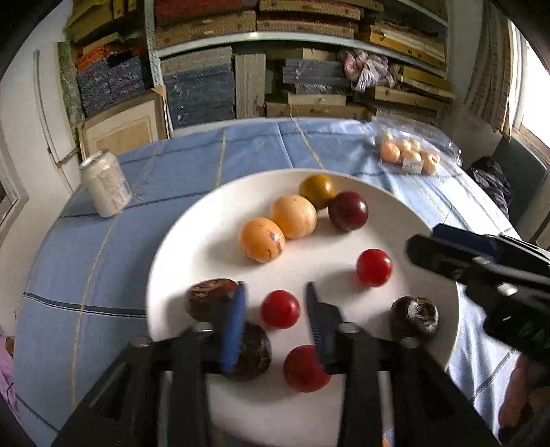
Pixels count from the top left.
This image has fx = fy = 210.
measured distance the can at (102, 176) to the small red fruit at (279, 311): 0.272 metres
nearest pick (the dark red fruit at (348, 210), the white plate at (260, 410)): The white plate
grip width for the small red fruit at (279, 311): 0.026 metres
